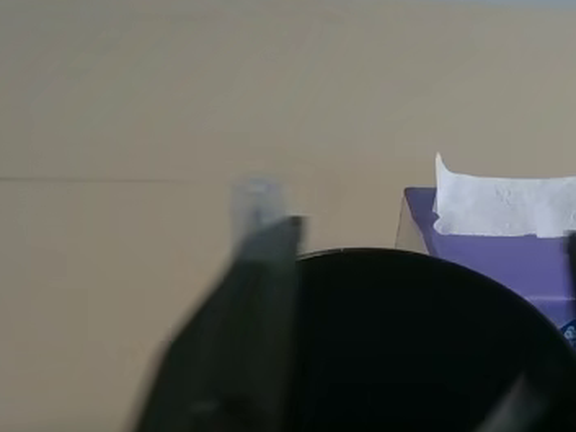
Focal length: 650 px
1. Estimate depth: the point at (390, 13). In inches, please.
29.2
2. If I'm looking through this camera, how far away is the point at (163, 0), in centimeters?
73.7
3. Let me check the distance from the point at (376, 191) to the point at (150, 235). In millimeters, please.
137
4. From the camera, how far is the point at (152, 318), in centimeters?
29.9
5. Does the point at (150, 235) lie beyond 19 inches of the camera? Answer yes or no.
no
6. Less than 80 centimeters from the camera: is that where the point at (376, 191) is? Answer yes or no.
yes
